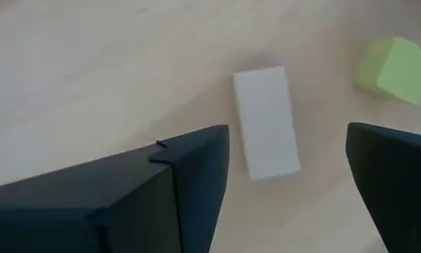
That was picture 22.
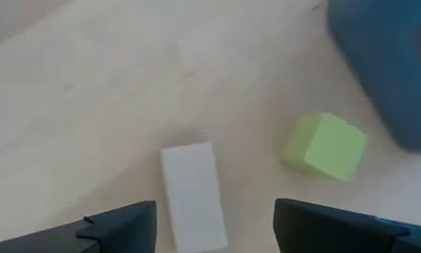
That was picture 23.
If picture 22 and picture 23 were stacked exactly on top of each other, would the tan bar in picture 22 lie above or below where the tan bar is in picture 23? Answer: above
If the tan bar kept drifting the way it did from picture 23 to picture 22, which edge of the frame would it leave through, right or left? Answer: right
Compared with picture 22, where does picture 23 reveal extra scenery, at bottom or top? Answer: top
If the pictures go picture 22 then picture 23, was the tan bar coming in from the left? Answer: no
